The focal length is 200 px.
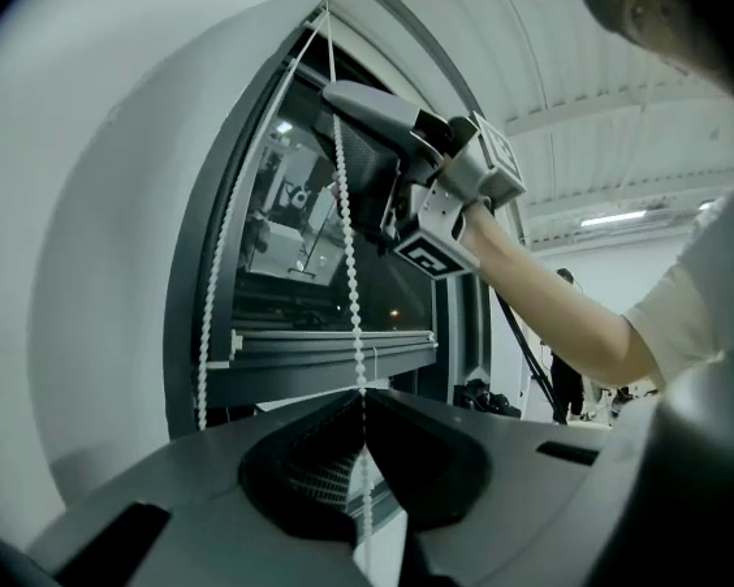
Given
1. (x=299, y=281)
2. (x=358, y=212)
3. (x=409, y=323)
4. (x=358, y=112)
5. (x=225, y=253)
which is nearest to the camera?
(x=358, y=112)

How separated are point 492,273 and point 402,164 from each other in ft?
0.40

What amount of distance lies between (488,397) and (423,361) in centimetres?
79.2

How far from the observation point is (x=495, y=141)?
0.13 m

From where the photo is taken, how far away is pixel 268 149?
322 millimetres

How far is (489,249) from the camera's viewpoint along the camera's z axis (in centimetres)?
15.2

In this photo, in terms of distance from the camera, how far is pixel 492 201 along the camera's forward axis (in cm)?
15.8

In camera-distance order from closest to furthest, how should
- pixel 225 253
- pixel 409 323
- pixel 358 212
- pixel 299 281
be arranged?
pixel 358 212
pixel 225 253
pixel 299 281
pixel 409 323

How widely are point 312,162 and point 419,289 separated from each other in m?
0.48

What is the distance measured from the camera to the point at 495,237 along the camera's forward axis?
15.0 cm

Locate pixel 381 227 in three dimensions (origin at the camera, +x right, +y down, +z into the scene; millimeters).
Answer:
(13, -56, 161)

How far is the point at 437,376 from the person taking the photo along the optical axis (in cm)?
63.0

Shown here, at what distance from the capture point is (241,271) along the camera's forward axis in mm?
281

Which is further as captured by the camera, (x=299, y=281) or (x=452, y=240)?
(x=299, y=281)

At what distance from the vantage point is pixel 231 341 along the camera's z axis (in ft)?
0.81

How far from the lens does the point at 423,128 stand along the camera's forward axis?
0.12 meters

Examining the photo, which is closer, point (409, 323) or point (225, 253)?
point (225, 253)

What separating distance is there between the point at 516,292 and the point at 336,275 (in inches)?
13.21

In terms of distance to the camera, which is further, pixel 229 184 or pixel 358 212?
pixel 229 184

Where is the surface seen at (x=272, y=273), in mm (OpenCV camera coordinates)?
(-167, -35, 323)

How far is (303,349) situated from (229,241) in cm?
22.1

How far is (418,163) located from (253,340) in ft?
1.03

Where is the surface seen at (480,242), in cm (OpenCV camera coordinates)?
(9.8, -4.3, 15.3)
